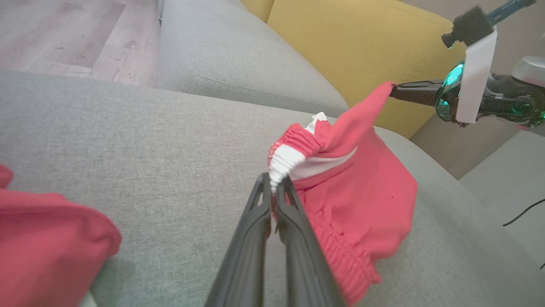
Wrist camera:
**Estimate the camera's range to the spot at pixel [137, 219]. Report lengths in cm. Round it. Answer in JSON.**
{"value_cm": 14}

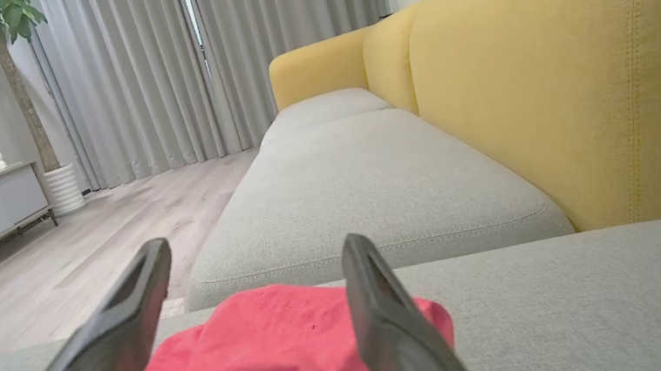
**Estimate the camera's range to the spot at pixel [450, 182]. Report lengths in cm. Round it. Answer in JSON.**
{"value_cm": 73}

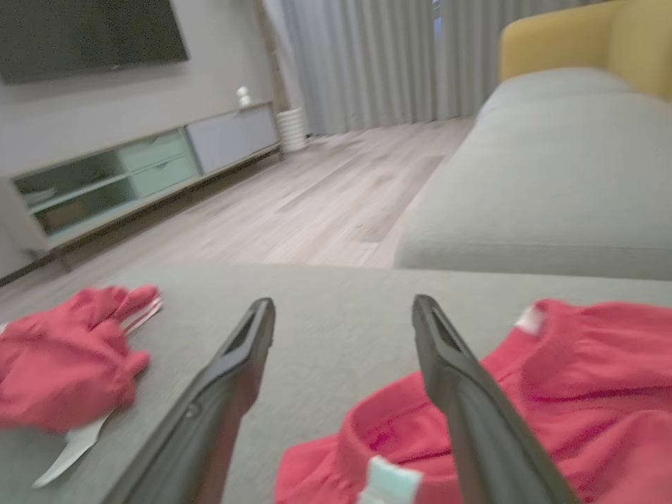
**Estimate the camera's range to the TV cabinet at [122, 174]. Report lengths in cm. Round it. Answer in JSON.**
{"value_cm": 191}

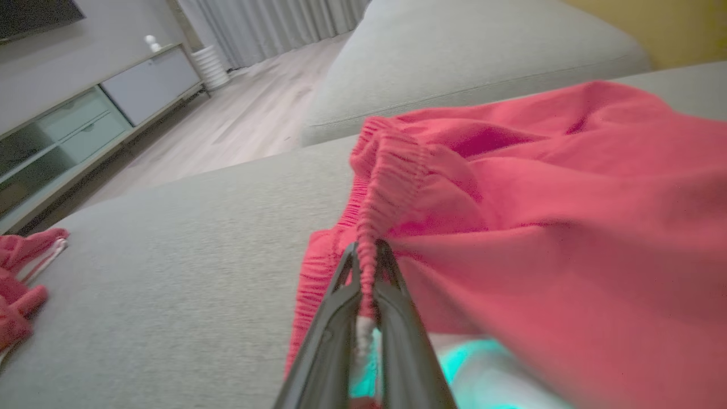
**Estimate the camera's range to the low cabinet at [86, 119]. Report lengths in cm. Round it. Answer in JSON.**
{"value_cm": 162}

